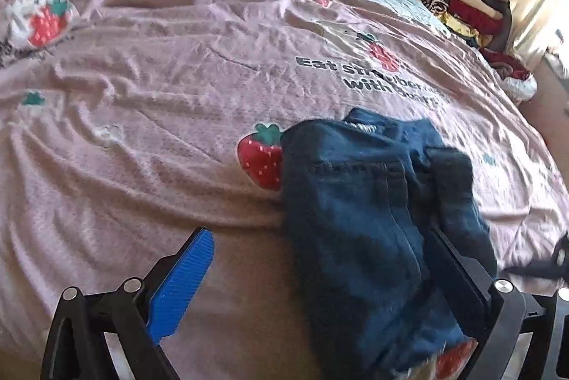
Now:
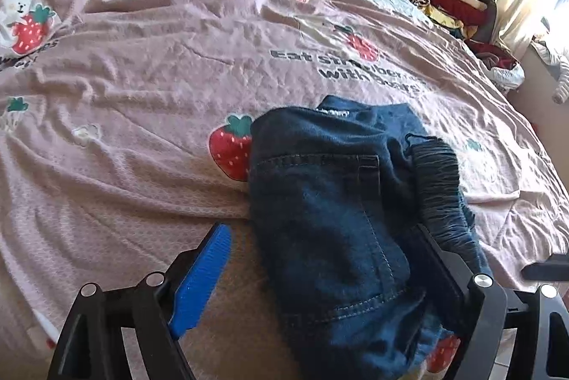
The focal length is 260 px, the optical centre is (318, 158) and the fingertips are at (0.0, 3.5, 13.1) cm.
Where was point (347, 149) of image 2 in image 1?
[375, 159]
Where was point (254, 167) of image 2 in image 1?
[287, 177]
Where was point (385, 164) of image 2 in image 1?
[409, 174]
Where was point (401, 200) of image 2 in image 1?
[423, 209]
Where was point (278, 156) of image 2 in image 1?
[312, 166]
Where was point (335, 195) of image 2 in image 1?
[364, 204]
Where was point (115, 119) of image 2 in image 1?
[140, 121]
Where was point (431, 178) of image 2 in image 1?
[450, 190]
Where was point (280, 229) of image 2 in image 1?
[313, 238]
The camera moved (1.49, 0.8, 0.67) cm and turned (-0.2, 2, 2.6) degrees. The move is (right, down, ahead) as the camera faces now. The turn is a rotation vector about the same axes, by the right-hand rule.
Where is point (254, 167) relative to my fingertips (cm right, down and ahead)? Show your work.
Match in image 1: (287, 177)
Lens distortion: small
Corrected for the turn = (287, 177) rotated by (0.2, -2, -2.6) degrees = (279, 178)
Disparity in x = 279 − 254 = 25 px
Pixels from centre = 279 − 318 = -39 px
Depth = (focal length × move right − pixels from centre × move ahead) / disparity = (260 × 1.49 − (-39) × 0.67) / 25 = (387.4 − (-26.13)) / 25 = 413.53 / 25 = 16.5 cm
Right of the camera ≈ -4.2 cm
Down from the camera ≈ 0.5 cm
Offset = (right, down, depth) − fingertips = (-4.2, 0.5, 16.5) − (0.0, 3.5, 13.1) = (-4.2, -3.0, 3.4) cm
Between the fingers? no
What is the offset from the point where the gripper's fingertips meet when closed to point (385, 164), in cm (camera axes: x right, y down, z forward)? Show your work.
Match in image 1: (409, 174)
Lens distortion: too large to triangulate
Depth ≈ 16.4 cm
Right of the camera = (x − centre x) × depth / focal length = (385 − 318) × 16.4 / 260 = 4.2 cm
Down from the camera = (y − centre y) × depth / focal length = (164 − 158) × 16.4 / 260 = 0.4 cm
Offset = (right, down, depth) − fingertips = (4.2, 0.4, 16.4) − (0.0, 3.5, 13.1) = (4.2, -3.1, 3.3) cm
Between the fingers? no
